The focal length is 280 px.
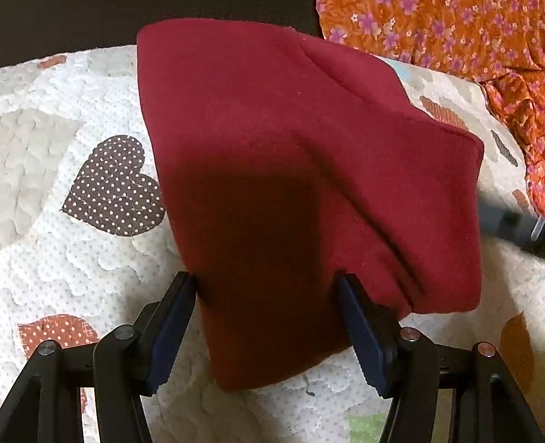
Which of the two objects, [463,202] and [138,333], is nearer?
[138,333]

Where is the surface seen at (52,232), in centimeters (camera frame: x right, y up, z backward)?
(-13.8, -0.8, -13.7)

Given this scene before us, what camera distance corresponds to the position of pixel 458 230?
0.425 feet

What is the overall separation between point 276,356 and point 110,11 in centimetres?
36.7

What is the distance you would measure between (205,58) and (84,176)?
0.114 metres

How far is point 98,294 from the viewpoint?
133 millimetres

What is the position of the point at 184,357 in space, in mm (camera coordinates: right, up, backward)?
(-45, -71, -129)

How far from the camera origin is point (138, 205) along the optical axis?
0.531ft

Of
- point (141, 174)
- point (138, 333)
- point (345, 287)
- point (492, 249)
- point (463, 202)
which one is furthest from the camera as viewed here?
point (492, 249)

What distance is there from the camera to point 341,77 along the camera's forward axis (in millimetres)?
172

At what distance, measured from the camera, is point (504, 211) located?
0.111 m

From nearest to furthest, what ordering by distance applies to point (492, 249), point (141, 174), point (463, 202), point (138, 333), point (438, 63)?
point (138, 333), point (463, 202), point (141, 174), point (492, 249), point (438, 63)

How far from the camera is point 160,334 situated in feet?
0.252

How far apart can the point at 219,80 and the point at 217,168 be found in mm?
62

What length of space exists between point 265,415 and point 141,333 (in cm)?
9.0

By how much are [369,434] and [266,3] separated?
0.419 metres

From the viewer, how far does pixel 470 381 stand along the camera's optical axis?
56 millimetres

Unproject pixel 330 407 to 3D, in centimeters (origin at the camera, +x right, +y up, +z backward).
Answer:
(3.3, -10.3, -12.9)

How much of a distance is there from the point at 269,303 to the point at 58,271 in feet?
0.412

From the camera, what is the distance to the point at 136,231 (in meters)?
0.155

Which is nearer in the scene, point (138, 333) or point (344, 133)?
point (138, 333)

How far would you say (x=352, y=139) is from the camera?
5.80 inches

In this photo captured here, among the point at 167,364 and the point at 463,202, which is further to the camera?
the point at 463,202
